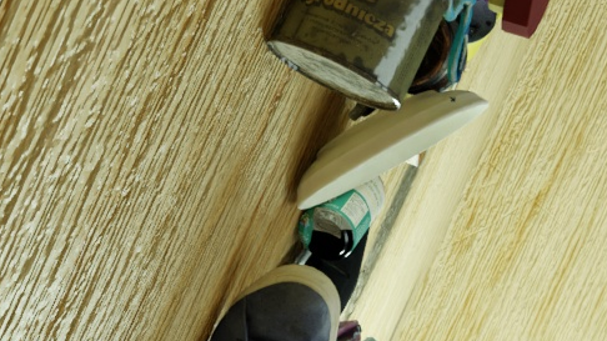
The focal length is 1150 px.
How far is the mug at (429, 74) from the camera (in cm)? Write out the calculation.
Edges: (355, 121), (468, 10)
Physical span ≈ 13.4 cm
Span in pixels = √((468 - 355)² + (121 - 10)²) = 158 px
Distance from the camera = focal length · physical span / span in pixels = 1150 · 13.4 / 158 = 97.5 cm
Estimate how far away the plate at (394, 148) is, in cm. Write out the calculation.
Edges: (295, 196), (486, 100)
Physical span ≈ 17.9 cm
Span in pixels = √((486 - 295)² + (196 - 100)²) = 214 px
Distance from the camera = focal length · physical span / span in pixels = 1150 · 17.9 / 214 = 96.2 cm
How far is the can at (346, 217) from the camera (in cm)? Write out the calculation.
Edges: (297, 236), (385, 196)
Physical span ≈ 8.9 cm
Span in pixels = √((385 - 297)² + (236 - 196)²) = 97 px
Distance from the camera = focal length · physical span / span in pixels = 1150 · 8.9 / 97 = 105.5 cm
